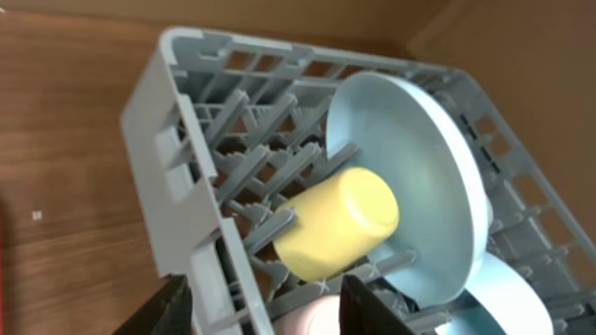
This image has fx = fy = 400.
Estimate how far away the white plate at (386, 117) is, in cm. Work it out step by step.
Physical size ≈ 16.3 cm
Edge pixels: (368, 73), (457, 296)
Size in the image = √((457 − 368)² + (296 − 73)²) = 240 px
Depth = focal length × physical size / size in the image = 400 × 16.3 / 240 = 27.2 cm
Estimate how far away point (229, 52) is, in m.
0.336
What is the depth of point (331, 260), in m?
0.298
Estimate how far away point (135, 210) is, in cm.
32.0
